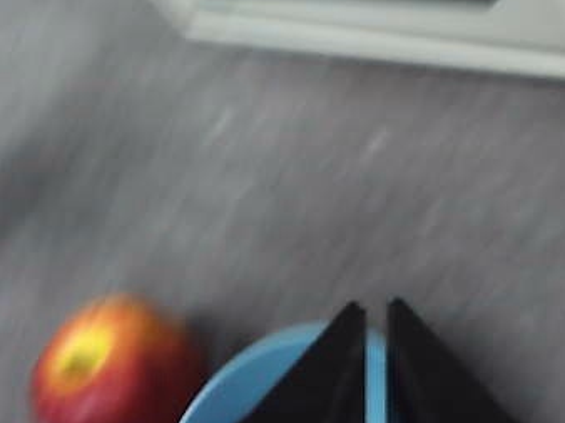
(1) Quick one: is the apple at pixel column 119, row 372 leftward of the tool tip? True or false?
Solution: True
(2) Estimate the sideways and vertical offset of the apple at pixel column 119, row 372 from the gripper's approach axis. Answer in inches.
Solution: In the gripper's frame, pointing the fingers straight at the apple at pixel column 119, row 372 calls for a shift of 4.4 in left and 5.6 in down.
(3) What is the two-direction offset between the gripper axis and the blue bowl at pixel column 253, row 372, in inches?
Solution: It's 2.0 in left and 5.2 in down in the gripper's frame.
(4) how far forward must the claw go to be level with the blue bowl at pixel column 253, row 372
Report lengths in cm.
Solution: About 15.8 cm.
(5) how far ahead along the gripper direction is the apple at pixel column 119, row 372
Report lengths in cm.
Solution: Something like 17.1 cm.
